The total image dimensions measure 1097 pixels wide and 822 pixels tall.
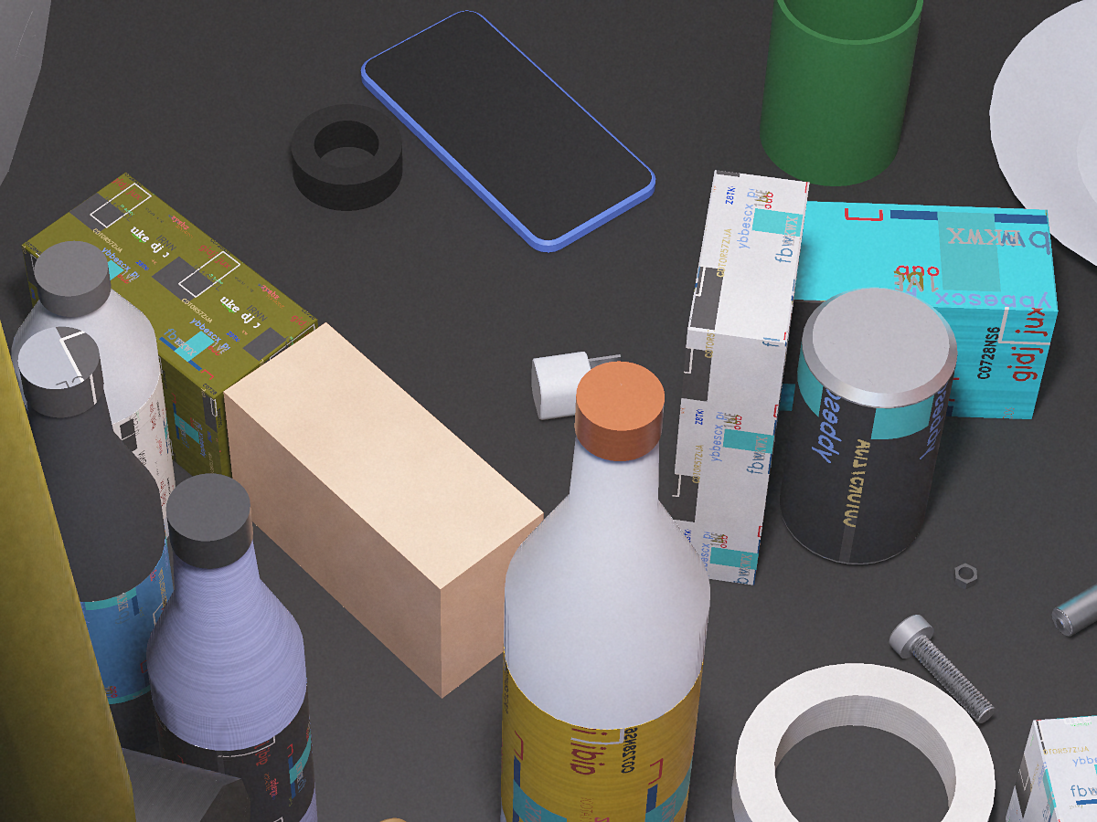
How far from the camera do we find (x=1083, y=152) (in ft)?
4.838

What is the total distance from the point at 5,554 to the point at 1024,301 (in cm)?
66.3

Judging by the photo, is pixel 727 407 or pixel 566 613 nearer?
pixel 566 613

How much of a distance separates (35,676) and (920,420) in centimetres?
52.8

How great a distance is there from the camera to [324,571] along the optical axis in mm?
1293

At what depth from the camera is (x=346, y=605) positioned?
1.295m

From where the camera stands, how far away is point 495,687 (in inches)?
50.18

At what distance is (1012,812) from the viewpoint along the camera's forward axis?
1225mm

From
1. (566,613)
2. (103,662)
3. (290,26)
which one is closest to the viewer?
(566,613)

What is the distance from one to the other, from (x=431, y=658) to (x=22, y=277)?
0.310m

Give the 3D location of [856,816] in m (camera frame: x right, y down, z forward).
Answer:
(0.130, 0.171, 1.239)

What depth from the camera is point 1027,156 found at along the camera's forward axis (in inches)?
57.29

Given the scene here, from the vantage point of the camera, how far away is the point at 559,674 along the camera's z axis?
106.5cm

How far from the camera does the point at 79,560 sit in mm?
1139

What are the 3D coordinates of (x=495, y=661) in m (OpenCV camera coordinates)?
(-0.023, 0.110, 1.283)

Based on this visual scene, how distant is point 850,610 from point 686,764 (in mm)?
184

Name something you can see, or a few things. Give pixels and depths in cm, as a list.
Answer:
- nut (968, 571): 131.5 cm
- block (378, 504): 123.1 cm

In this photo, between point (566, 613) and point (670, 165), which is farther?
point (670, 165)
